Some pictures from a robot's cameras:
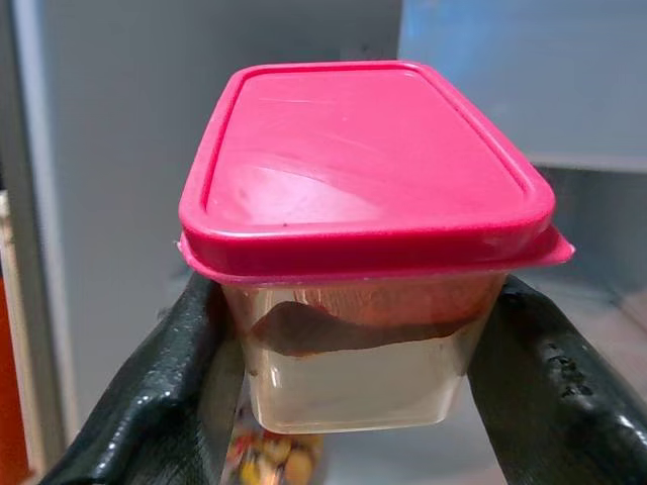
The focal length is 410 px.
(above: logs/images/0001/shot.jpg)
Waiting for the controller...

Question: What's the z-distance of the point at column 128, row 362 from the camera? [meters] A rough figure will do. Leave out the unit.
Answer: 0.06

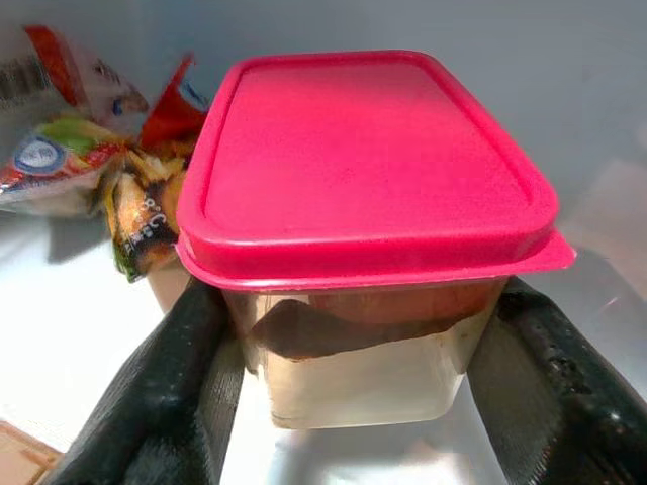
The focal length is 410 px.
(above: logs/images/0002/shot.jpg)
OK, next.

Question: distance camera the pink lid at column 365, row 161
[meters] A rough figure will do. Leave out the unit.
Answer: 0.08

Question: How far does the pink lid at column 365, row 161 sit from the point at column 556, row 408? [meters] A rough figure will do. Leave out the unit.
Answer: 0.05

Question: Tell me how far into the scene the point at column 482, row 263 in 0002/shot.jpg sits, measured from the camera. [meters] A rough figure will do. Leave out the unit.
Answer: 0.06

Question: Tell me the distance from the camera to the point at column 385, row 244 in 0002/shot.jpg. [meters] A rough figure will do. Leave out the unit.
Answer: 0.06

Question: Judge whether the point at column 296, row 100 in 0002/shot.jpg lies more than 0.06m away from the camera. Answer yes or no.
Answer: yes

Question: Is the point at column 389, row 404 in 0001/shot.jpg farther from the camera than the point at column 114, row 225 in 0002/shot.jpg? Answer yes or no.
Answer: no

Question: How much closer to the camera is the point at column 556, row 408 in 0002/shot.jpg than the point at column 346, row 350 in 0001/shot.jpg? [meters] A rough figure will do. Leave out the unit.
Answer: 0.02

